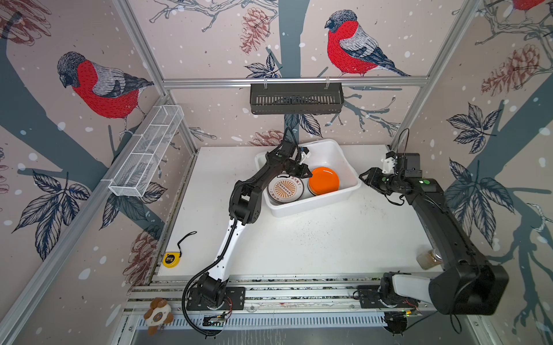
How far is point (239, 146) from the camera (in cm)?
127.3
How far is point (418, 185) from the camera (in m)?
0.549
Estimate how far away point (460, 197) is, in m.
0.786
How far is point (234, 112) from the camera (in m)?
1.099
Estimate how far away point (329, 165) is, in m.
1.143
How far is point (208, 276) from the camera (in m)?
0.663
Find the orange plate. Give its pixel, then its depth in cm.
(323, 179), 102.6 cm
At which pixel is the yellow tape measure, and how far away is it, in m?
(170, 259), 0.821 m
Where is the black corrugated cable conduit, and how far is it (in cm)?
(210, 267), 66.0 cm
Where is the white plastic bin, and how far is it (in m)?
(329, 153), 1.119 m
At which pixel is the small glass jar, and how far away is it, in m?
(431, 258), 0.758 m
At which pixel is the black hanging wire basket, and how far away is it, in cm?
(271, 99), 95.5 cm
